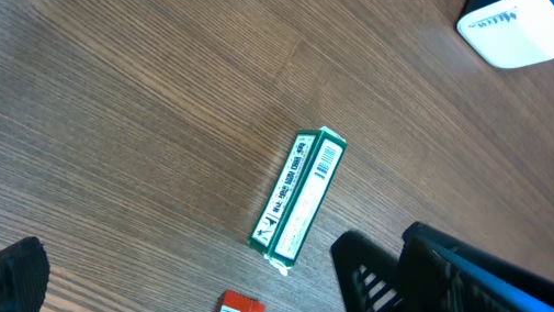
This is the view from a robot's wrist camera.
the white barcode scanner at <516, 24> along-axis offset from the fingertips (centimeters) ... 24.7
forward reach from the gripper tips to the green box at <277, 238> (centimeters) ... 10.9
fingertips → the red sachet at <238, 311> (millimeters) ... 189
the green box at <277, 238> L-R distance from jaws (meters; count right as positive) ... +0.034
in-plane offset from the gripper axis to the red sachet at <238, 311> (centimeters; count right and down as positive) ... [+1.0, +15.8]
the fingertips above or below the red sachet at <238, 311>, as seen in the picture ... above
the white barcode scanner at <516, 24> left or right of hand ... right
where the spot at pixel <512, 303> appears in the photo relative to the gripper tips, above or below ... below
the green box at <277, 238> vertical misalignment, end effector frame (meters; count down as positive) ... +0.095
